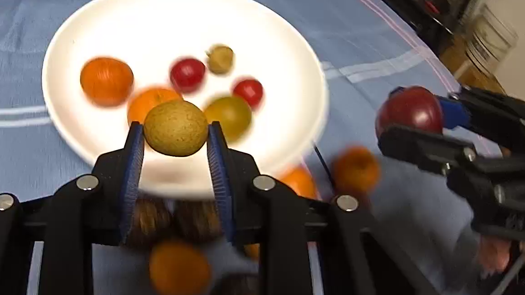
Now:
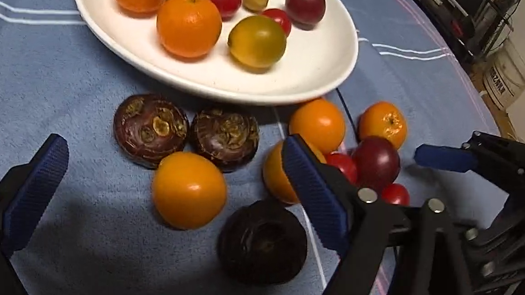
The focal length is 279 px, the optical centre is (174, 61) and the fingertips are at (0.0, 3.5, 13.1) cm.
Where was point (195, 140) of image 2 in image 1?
[179, 225]
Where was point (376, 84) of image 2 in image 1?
[350, 116]
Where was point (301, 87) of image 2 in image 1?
[273, 156]
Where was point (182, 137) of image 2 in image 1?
[167, 225]
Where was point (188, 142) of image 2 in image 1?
[173, 226]
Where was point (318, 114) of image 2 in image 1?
[290, 179]
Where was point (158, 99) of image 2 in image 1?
[141, 198]
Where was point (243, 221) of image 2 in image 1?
[227, 287]
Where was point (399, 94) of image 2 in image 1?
[374, 121]
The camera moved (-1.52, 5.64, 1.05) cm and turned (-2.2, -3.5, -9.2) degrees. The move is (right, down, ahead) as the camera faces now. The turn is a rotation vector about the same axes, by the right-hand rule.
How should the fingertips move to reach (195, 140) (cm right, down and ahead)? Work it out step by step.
Match in image 1: (179, 225)
Lens distortion: too large to triangulate
Estimated depth ≈ 14.7 cm
Right of the camera ≈ 1.2 cm
Down from the camera ≈ 4.3 cm
Offset = (right, down, depth) - fingertips = (1.2, 4.3, 14.7) - (0.0, 3.5, 13.1) = (1.2, 0.8, 1.6) cm
Between the fingers? maybe
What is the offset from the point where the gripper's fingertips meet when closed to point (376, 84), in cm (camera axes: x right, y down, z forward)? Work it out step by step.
Match in image 1: (350, 116)
Lens distortion: too large to triangulate
Estimated depth ≈ 22.4 cm
Right of the camera ≈ 20.1 cm
Down from the camera ≈ 2.3 cm
Offset = (right, down, depth) - fingertips = (20.1, 2.3, 22.4) - (0.0, 3.5, 13.1) = (20.1, -1.2, 9.3) cm
Between the fingers? no
